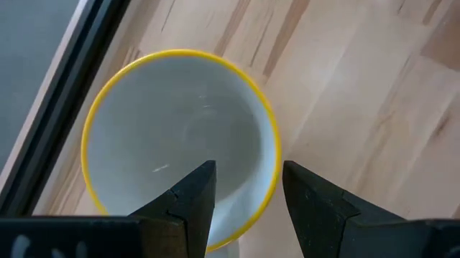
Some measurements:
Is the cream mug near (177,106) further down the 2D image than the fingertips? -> No.
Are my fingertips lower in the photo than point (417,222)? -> No.
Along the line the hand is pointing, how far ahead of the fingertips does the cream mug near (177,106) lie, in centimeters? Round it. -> About 3 cm.
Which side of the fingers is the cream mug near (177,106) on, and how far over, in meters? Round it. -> 0.04 m left.
